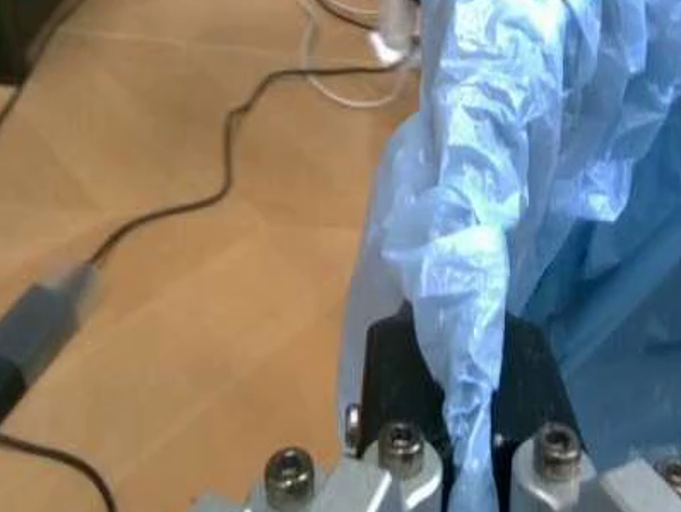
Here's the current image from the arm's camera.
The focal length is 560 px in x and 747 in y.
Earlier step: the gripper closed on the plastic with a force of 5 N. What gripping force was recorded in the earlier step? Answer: The recorded gripping force was 5 N.
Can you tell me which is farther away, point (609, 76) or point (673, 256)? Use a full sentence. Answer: Out of point (609, 76) and point (673, 256), the one further from the camera is point (673, 256).
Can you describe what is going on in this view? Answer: A gripper with black fingers is holding a bunched piece of thin, shiny plastic. More of the plastic hangs over something blue on the right. On the left, cables run across a flat surface, and a blurry dark object sits at the edge.
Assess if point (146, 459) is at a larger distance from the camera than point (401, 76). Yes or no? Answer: No
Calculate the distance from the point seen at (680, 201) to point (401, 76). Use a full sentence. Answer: Taking depth into account, the point seen at (680, 201) and point (401, 76) are 92.8 cm apart.
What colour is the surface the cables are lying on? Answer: It is a light orange-brown.
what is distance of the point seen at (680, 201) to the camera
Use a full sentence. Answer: Judging by eye, the point seen at (680, 201) is 16.4 cm from the camera.
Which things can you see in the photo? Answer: I can see a gripper with metal bolts, thin plastic sheeting, dark and white cables, a tan surface and a blurry grey and black object.
